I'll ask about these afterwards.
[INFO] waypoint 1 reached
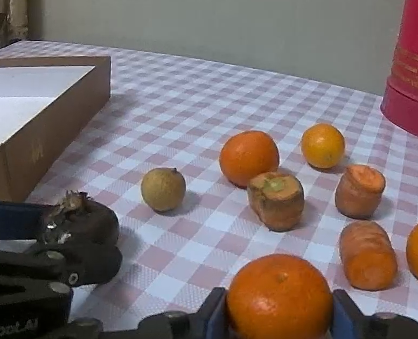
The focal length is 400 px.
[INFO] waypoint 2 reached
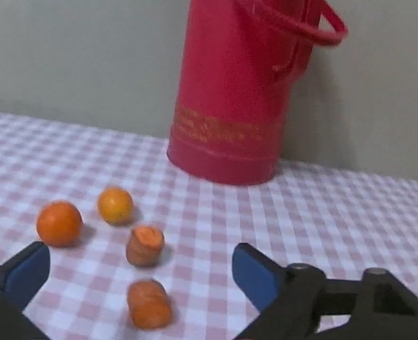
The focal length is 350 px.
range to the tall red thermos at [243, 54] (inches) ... 15
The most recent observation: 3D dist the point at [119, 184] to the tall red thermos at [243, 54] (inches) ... 8
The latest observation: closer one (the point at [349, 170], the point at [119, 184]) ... point at [119, 184]
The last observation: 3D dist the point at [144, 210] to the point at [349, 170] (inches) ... 16
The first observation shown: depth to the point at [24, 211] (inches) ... 7
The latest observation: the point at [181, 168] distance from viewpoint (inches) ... 18
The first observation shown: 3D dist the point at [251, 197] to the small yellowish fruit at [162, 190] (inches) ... 2
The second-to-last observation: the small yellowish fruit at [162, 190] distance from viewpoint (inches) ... 9
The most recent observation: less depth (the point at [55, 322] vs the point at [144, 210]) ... point at [55, 322]
